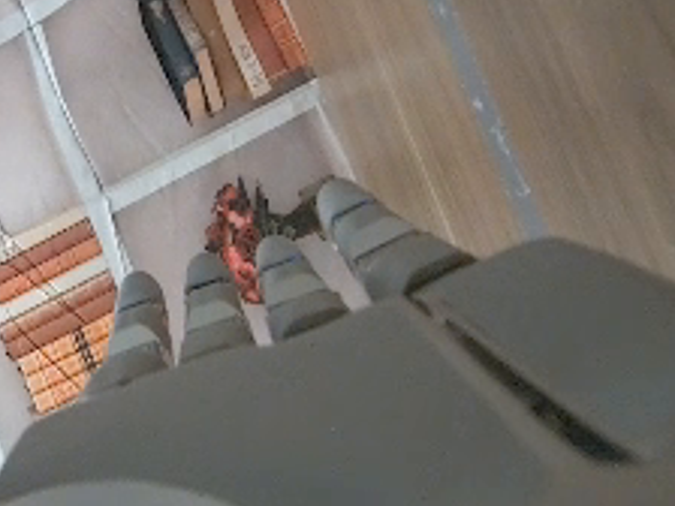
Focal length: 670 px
Input: Tell me the distance between the camera and the point at <281, 191>. Answer in m.
Output: 0.549 metres
Input: Tell me the distance between the camera and the point at <167, 25>. Answer in m.
Output: 0.525 metres
Input: Tell me the distance between the camera and the point at <655, 19>. Answer in m.
Output: 0.188 metres
Input: Tell me the distance between the camera and the point at <13, 4>. Answer in m.
Output: 0.515 metres
Input: Tell me the distance between the camera and the point at <628, 197>. Answer in m.
Output: 0.230 metres
